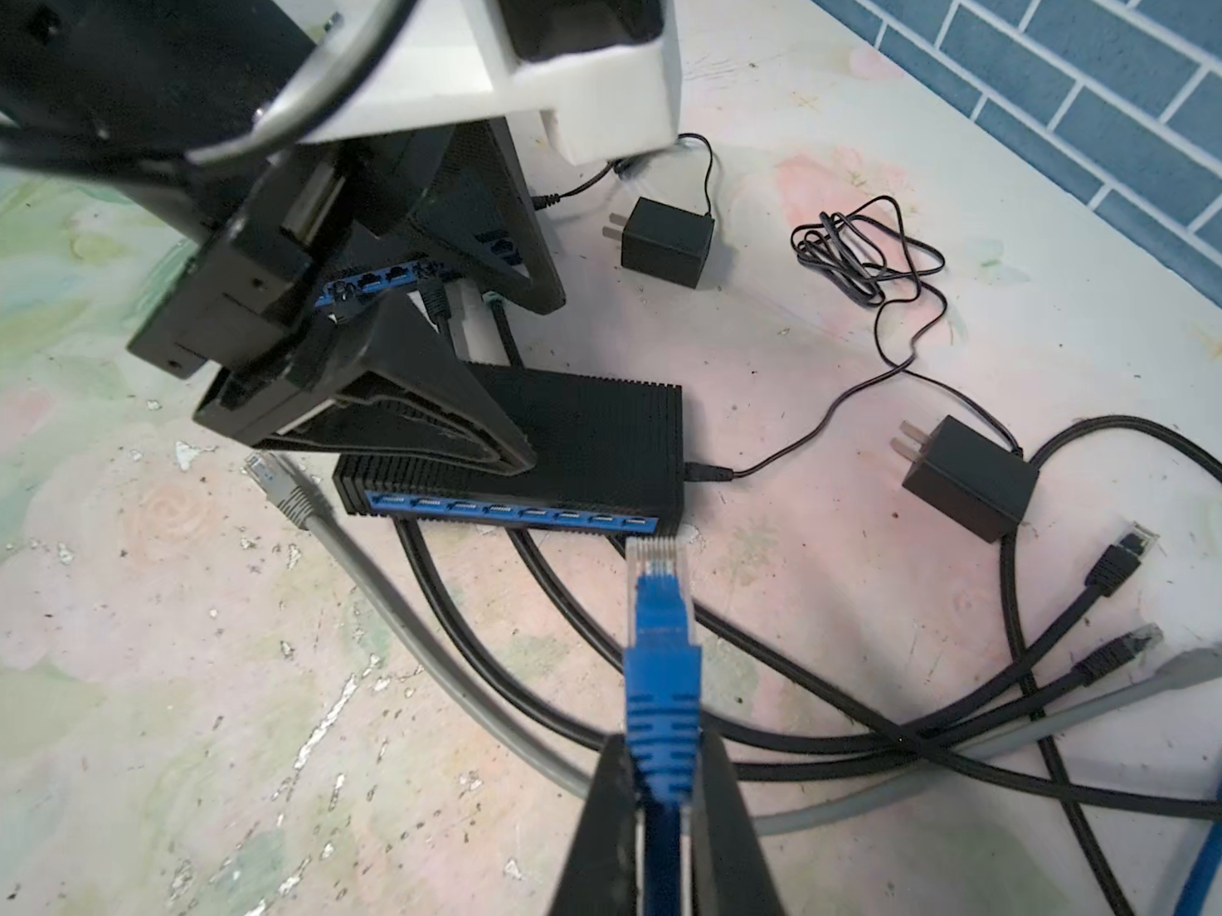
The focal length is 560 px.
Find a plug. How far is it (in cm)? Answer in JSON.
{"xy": [966, 478], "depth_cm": 26.5}
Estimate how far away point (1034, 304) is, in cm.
36.6
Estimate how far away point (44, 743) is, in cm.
20.5
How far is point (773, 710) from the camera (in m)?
0.23
